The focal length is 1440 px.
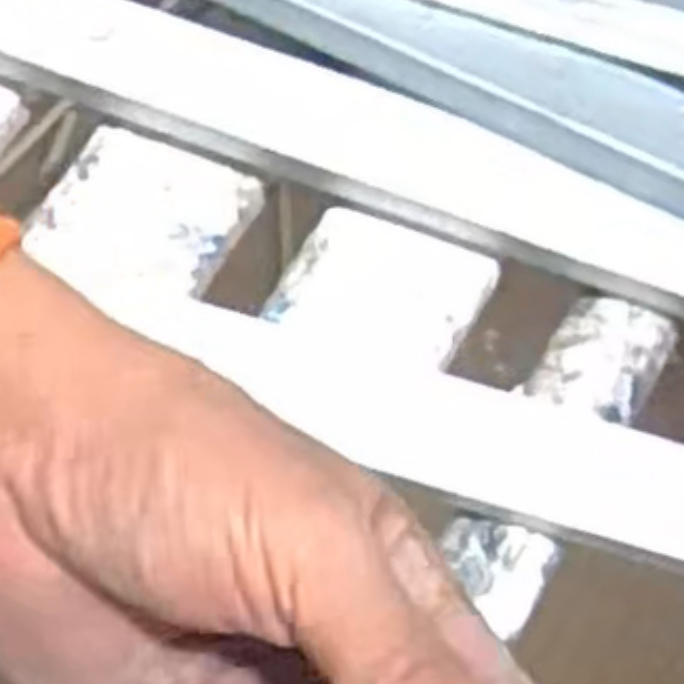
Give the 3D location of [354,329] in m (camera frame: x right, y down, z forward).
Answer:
(0.004, -0.005, 0.529)

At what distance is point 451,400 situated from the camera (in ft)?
1.688

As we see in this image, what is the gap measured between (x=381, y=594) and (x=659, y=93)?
1.041ft

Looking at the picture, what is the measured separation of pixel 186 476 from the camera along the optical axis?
25.9 cm

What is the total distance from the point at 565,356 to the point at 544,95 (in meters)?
0.096

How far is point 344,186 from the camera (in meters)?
0.534

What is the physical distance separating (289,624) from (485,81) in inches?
12.22

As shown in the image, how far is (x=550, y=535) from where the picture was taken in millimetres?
506

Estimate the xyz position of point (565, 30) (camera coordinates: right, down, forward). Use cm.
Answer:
(8.1, -11.4, 52.4)

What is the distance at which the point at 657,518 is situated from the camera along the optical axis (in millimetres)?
503

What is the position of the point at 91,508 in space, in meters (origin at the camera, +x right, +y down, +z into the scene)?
(-0.046, 0.030, 0.262)

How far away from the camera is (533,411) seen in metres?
0.516

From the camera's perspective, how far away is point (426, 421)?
0.511 m

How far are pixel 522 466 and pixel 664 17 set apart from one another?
0.557 ft

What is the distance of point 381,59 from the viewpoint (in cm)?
52.8

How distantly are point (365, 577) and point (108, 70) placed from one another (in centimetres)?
31.1

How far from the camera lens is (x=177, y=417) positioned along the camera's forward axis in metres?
0.267
